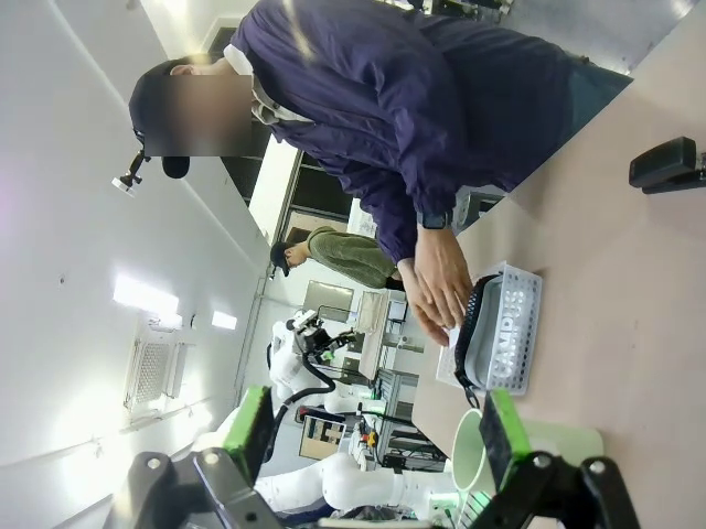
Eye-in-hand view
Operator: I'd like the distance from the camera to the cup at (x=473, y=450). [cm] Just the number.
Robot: 38.8
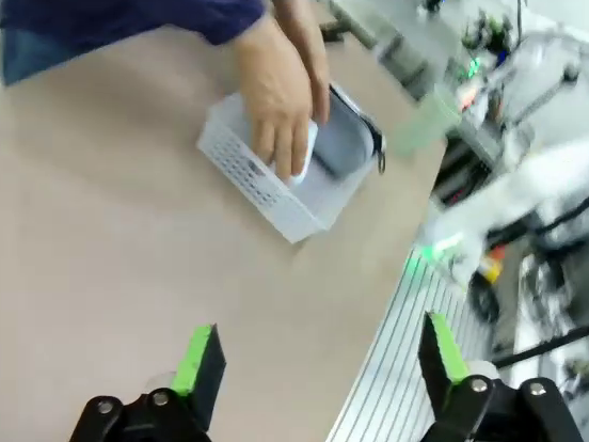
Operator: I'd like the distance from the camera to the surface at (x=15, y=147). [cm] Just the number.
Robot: 35.4
